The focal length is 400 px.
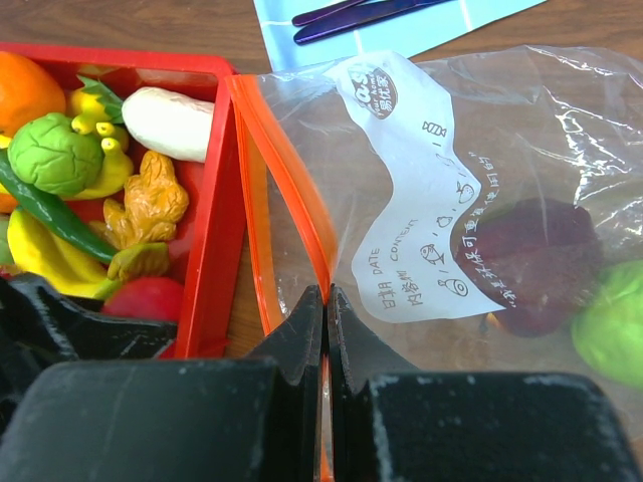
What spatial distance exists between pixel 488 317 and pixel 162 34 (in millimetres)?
408

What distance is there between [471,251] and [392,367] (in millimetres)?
212

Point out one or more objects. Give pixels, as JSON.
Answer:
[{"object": "clear zip-top bag", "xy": [483, 151]}]

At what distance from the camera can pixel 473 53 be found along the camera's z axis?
292mm

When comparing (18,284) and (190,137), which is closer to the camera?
(18,284)

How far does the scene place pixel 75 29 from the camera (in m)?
0.444

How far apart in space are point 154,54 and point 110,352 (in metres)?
0.226

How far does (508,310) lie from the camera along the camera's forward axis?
269 mm

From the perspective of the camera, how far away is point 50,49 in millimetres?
345

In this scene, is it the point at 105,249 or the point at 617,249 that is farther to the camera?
the point at 105,249

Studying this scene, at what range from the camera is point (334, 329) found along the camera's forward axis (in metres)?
0.101

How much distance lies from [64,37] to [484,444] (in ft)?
1.930

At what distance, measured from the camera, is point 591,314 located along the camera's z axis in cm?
25.2

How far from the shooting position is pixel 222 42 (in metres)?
0.373

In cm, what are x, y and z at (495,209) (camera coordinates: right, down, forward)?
(11.6, -2.6, 27.5)

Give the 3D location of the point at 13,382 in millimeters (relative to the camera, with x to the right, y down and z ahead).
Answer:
(-176, 75, 218)

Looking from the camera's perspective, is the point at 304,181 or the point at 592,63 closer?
the point at 304,181

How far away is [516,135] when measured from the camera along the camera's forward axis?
0.279m
